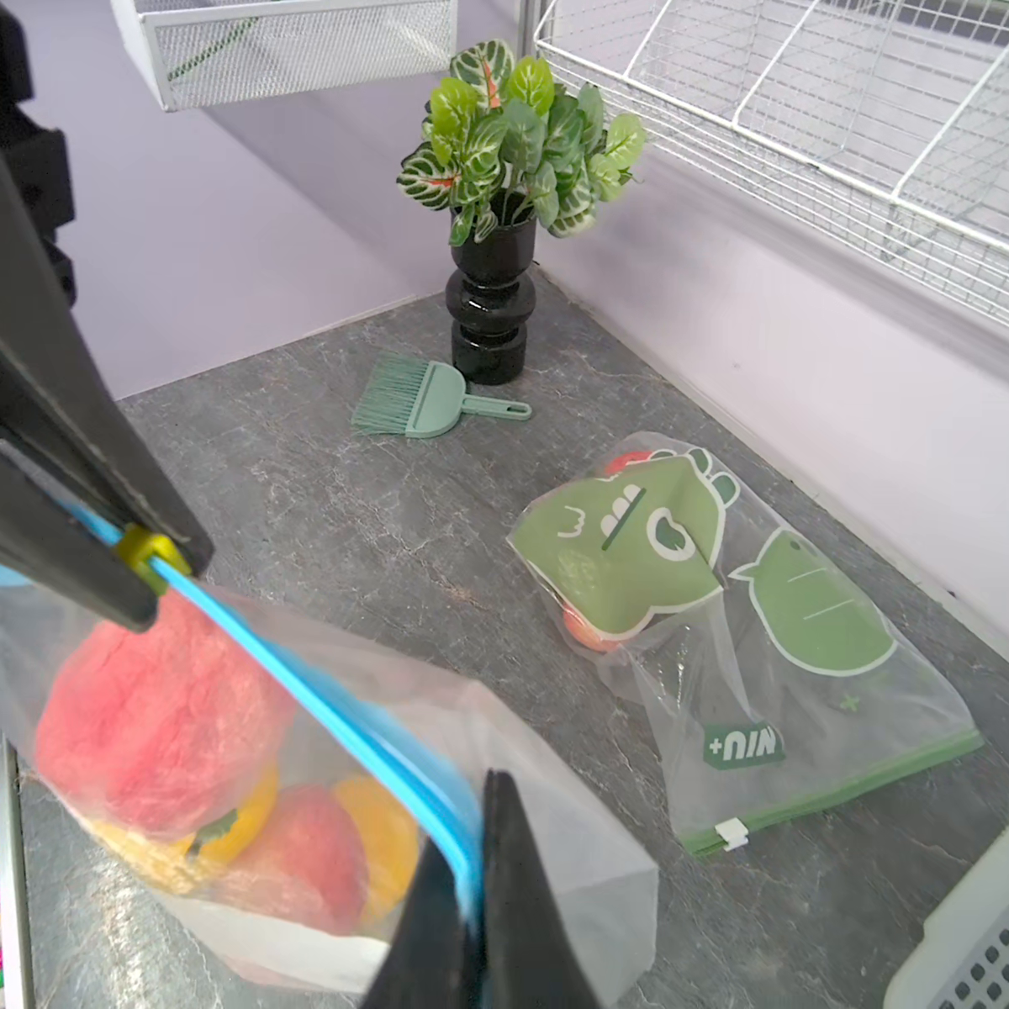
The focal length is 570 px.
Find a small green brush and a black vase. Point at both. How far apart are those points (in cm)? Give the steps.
Small green brush: at (414, 401), depth ≈ 65.0 cm
Black vase: at (488, 288), depth ≈ 60.5 cm
Difference across the image ≈ 13.4 cm
Depth difference = 65.0 - 60.5 = 4.5 cm
Total distance = sqrt(difference across the image^2 + depth difference^2) = sqrt(13.4^2 + 4.5^2) = 14.1 cm
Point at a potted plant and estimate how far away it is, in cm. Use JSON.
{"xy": [521, 155], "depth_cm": 49.0}
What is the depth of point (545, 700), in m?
0.44
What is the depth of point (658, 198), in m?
0.66
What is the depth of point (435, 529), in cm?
54.6
